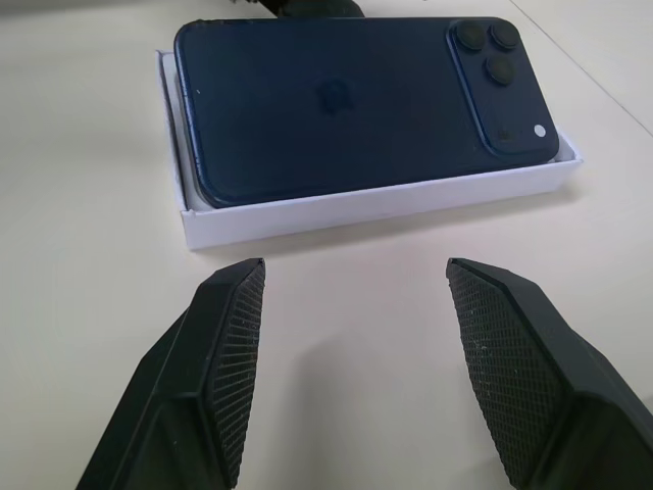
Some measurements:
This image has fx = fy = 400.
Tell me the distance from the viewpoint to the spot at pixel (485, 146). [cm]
17.7 centimeters
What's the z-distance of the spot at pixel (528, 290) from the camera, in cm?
7.3 centimeters
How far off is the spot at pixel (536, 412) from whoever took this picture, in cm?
6.2 centimeters
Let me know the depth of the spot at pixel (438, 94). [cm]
17.7 centimeters
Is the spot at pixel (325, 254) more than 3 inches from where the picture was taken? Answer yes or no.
yes
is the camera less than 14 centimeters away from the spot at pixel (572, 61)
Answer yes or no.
no
